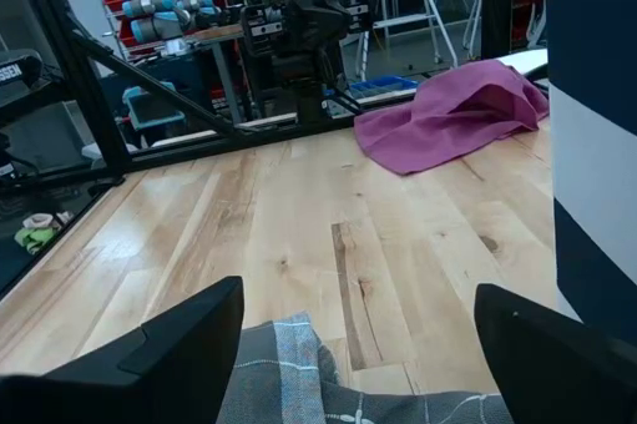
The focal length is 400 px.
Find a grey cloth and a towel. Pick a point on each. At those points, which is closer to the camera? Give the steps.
Grey cloth: pixel (289, 409), depth: about 19.1 cm
Towel: pixel (478, 104), depth: about 48.4 cm
Comparison: 19.1 < 48.4
Closer: grey cloth
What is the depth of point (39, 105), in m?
0.578
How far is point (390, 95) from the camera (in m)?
0.641
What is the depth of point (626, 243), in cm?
14.7
